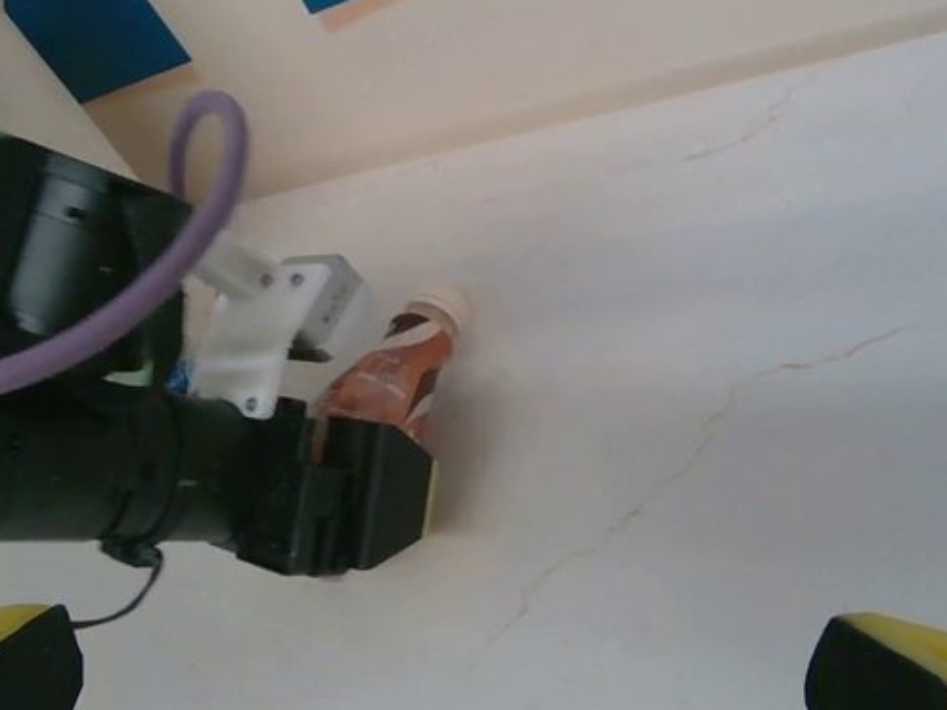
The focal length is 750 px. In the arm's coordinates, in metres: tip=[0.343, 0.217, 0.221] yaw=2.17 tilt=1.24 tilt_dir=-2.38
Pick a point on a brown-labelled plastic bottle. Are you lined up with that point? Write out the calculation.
Brown-labelled plastic bottle: at (387, 387)
Spot straight below the gripper: below the picture
Offset right in the picture ≈ -0.104 m
Offset up in the picture ≈ 0.206 m
Picture right, in the arm's axes = (cos(yaw), sin(yaw)) = (cos(2.17), sin(2.17)) = (-0.564, 0.826)
Picture up, in the arm's axes = (-sin(yaw), cos(yaw)) = (-0.826, -0.564)
Move = offset right × picture right + offset up × picture up = -0.104 × (-0.564, 0.826) + 0.206 × (-0.826, -0.564) = (-0.111, -0.202) m
New position = tip + move = (0.343, 0.217) + (-0.111, -0.202) = (0.232, 0.015) m
Length of the move = √((-0.111)² + (-0.202)²) = 0.230 m
Lined up (within 0.02 m)? 0.230 ≥ 0.02, so no
